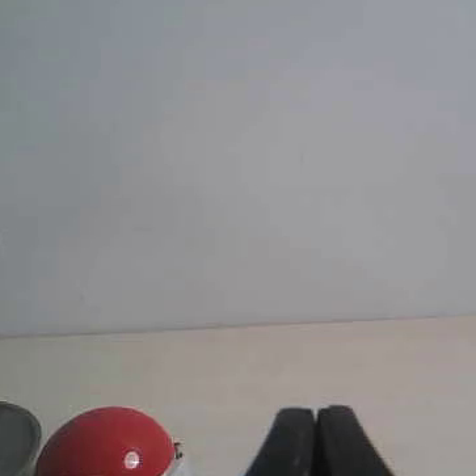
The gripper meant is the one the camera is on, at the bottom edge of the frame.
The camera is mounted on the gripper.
<question>Relative to the hand, does the red button fall on the left or right?</question>
<answer>Looks like left.</answer>
<question>how far forward along the gripper's axis is the red button relative to the finger tips</question>
<answer>The red button: 24.7 cm.</answer>
